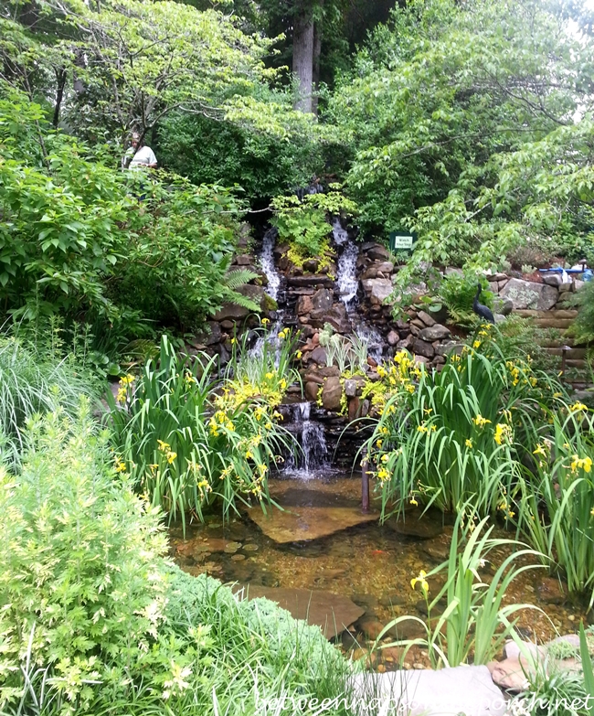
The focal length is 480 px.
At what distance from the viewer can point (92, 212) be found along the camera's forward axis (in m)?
3.41

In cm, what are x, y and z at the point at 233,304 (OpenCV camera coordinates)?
(-72, -60, 538)

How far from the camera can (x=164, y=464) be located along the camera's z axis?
2.81 metres

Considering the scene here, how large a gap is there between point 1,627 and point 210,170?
7.04 metres

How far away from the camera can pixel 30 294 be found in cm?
344

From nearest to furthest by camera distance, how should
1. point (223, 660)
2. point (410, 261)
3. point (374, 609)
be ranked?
point (223, 660) → point (374, 609) → point (410, 261)

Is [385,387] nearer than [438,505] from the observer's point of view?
No

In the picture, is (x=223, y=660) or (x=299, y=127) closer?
(x=223, y=660)

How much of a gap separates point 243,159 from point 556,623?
6879mm

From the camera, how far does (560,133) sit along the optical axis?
2.68 metres

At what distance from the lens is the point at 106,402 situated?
11.3 feet

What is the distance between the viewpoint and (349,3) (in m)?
10.2

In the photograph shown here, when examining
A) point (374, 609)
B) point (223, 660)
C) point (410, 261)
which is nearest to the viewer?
point (223, 660)

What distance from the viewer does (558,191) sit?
2527mm

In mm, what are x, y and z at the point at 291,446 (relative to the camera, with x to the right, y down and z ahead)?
(-52, 780, 4195)

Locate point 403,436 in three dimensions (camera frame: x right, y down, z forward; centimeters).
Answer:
(71, 53, 320)

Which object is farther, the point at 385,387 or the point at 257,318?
the point at 257,318

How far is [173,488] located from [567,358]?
4.31 m

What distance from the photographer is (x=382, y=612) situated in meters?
2.21

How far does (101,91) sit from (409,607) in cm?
828

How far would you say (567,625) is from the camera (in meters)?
2.07

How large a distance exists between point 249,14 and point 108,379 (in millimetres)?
8882

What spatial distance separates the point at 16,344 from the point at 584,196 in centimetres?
339
